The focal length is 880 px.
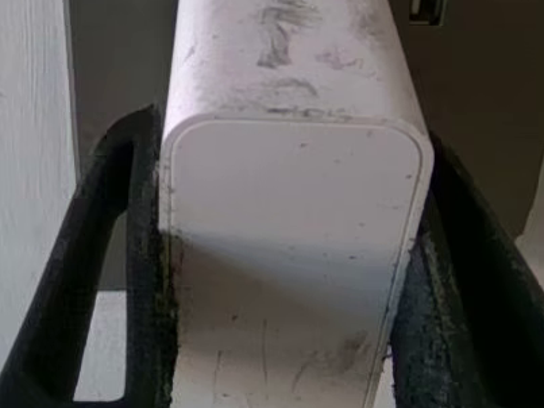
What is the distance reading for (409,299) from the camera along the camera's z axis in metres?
0.104

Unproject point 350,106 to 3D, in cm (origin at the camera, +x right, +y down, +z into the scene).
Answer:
(0.8, -1.1, 9.6)

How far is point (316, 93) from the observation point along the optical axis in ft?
0.320

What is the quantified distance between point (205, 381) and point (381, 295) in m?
0.026

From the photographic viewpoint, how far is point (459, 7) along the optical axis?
148mm

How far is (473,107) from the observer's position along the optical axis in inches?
6.25

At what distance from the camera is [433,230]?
103mm

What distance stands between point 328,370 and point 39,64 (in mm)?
77

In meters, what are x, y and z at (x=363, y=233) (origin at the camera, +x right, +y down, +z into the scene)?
(0.010, 0.003, 0.102)

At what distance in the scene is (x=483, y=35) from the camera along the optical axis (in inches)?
5.96

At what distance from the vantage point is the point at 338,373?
4.54 inches

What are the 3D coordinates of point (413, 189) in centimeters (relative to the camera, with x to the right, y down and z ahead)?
(1.5, -0.2, 9.9)

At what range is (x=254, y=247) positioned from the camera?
10.3cm

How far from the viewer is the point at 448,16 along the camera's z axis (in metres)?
0.149

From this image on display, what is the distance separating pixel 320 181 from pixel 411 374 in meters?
0.024
